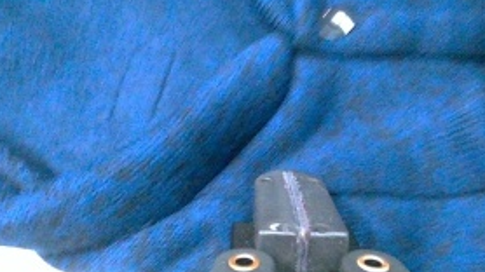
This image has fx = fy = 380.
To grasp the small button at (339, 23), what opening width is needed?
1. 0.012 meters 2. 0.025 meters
1. 0.012 meters
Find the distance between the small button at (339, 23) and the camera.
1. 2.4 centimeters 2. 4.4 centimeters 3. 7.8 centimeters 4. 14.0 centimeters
4. 14.0 centimeters
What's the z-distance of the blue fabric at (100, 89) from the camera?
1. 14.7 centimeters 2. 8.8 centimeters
1. 14.7 centimeters
